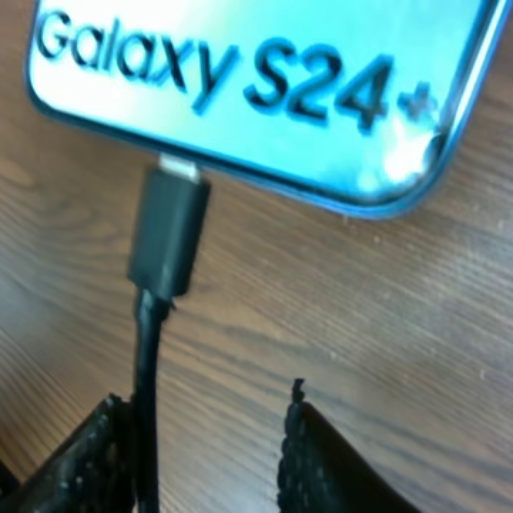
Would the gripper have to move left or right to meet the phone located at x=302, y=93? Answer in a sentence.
The side of the gripper that the phone located at x=302, y=93 is on is the right.
